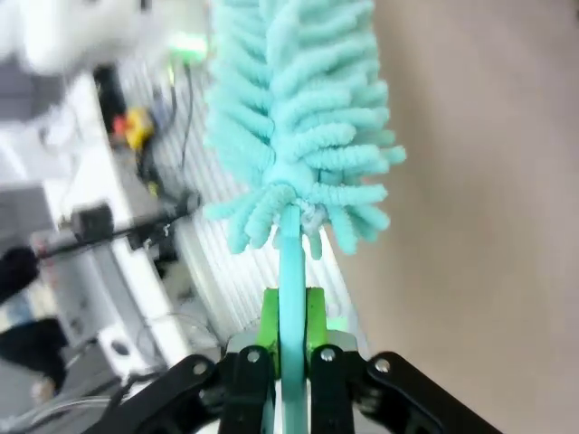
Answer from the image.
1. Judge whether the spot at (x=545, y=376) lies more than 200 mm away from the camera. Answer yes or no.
yes
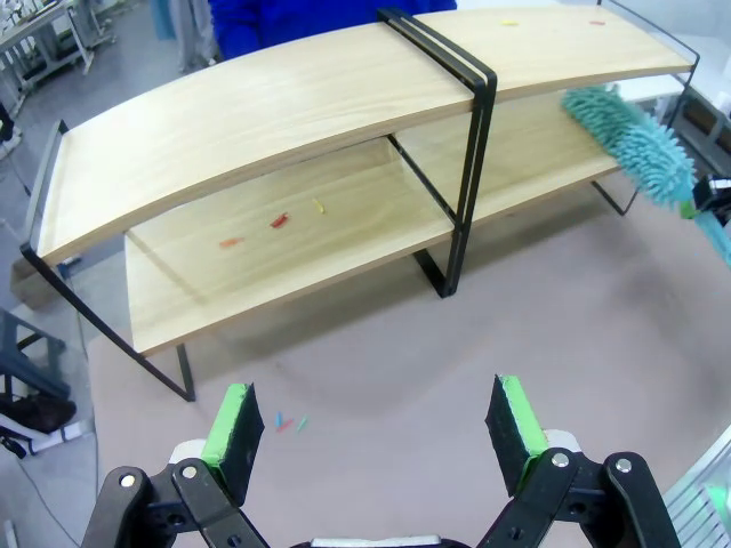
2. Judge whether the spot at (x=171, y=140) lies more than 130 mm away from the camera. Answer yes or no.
yes
